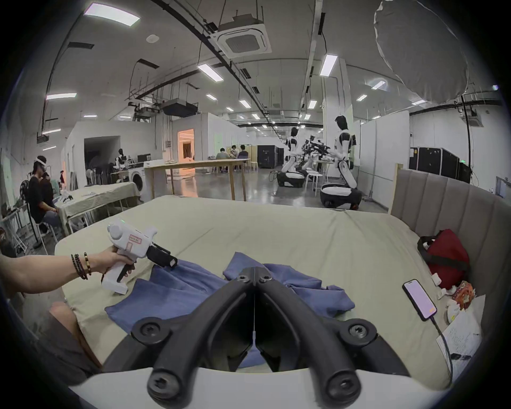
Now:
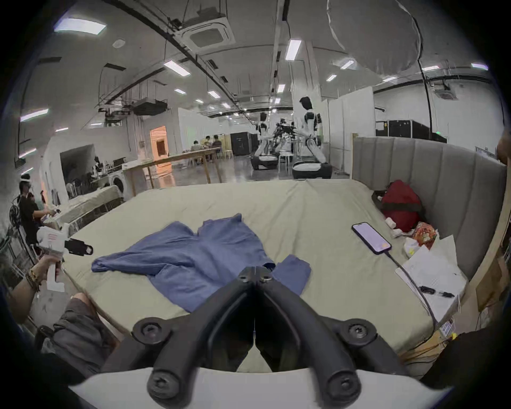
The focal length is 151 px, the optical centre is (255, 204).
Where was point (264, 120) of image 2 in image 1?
[294, 135]
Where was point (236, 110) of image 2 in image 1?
[265, 122]
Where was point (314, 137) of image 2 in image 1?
[347, 159]
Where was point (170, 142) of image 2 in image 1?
[197, 146]
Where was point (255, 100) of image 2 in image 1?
[285, 114]
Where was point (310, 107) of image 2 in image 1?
[345, 127]
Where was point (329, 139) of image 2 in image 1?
[360, 162]
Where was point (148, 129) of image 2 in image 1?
[176, 130]
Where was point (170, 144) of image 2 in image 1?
[197, 148]
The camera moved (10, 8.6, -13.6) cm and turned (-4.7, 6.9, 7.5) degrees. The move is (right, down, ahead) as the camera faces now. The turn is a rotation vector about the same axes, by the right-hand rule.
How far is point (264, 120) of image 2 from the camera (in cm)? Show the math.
Same point in image 1: (294, 135)
Lens distortion: too large to triangulate
Depth ≈ 356.8 cm
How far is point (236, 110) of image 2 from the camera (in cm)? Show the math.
Same point in image 1: (265, 122)
Lens distortion: too large to triangulate
Depth ≈ 752.2 cm
